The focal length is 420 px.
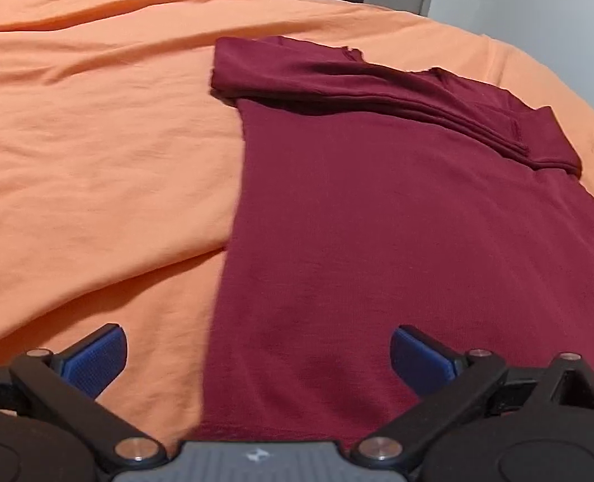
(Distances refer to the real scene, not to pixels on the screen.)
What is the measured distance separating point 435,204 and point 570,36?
2.124 metres

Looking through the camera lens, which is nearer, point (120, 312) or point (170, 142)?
point (120, 312)

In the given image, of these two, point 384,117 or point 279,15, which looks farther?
point 279,15

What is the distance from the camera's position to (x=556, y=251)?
29.0cm

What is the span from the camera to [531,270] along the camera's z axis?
267mm

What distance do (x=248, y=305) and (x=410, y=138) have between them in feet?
0.733

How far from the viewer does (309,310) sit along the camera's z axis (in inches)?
8.72

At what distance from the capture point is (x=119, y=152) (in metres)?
0.293

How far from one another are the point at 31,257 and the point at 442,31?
90.1cm

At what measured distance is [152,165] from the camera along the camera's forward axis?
28.9cm

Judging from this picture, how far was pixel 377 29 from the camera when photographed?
28.29 inches

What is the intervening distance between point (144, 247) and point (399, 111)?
27.8 cm

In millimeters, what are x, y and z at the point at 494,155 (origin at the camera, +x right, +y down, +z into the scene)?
(200, -83, 383)

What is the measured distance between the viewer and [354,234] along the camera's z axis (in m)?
0.266

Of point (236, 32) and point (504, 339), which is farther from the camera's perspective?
point (236, 32)

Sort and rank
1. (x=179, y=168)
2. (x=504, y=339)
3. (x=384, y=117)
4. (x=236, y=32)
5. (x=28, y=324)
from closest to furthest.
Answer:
1. (x=28, y=324)
2. (x=504, y=339)
3. (x=179, y=168)
4. (x=384, y=117)
5. (x=236, y=32)

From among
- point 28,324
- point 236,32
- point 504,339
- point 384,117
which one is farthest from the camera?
point 236,32

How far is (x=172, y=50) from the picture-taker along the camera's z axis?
46.5cm

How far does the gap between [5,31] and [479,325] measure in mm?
660

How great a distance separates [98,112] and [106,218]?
15.1cm

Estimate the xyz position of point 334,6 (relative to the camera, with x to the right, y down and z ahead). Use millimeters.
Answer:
(85, -479, 766)

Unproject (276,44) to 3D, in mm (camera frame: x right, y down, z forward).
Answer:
(-23, -248, 490)

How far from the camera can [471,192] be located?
1.049 ft
